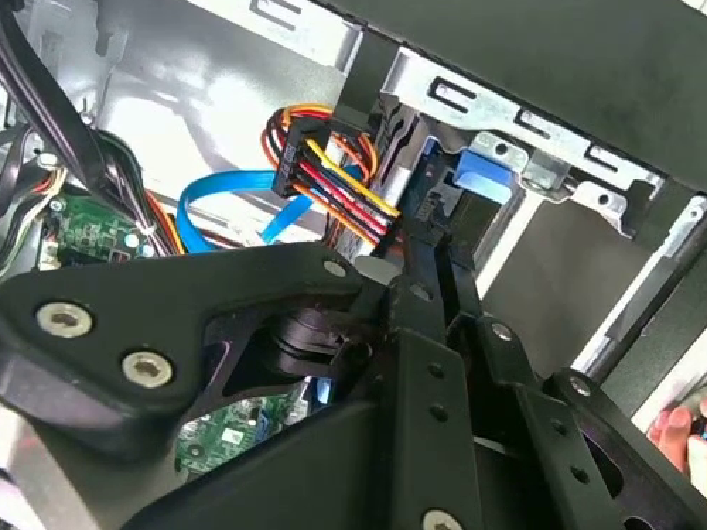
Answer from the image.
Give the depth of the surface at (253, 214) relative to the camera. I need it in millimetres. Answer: 338 mm
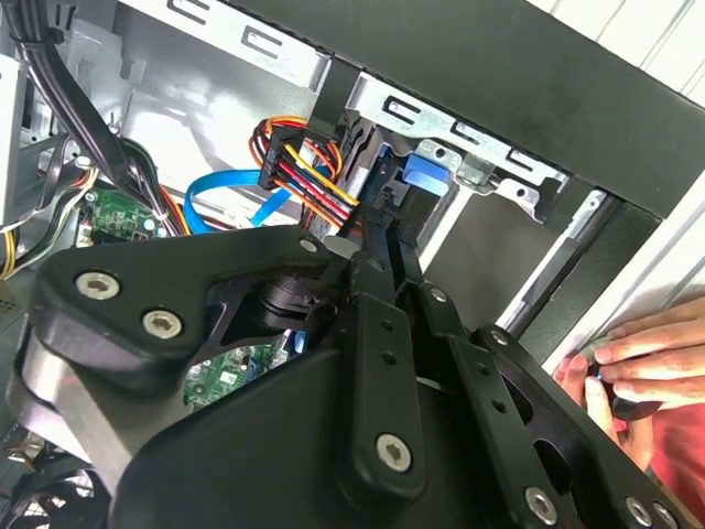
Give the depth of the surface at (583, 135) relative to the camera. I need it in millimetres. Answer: 141 mm
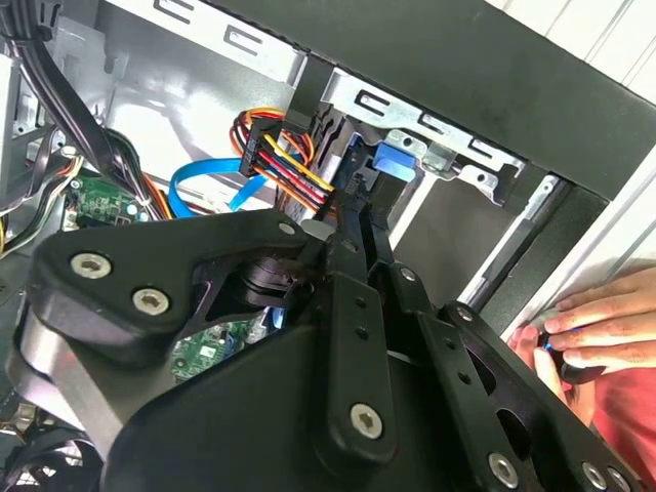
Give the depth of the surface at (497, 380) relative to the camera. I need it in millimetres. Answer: 103 mm
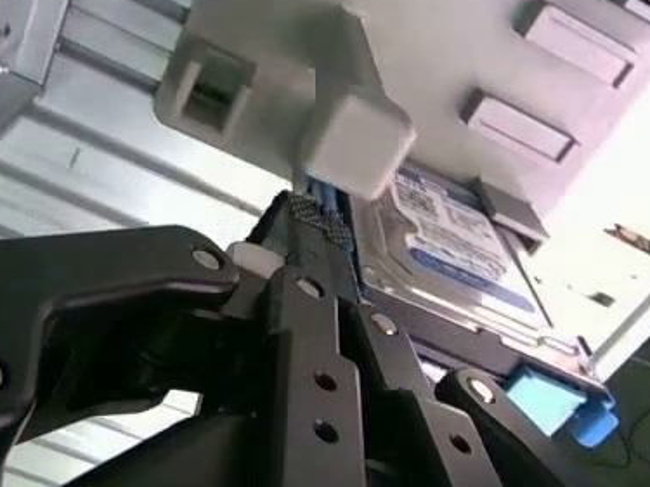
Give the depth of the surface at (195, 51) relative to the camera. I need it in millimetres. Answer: 326 mm
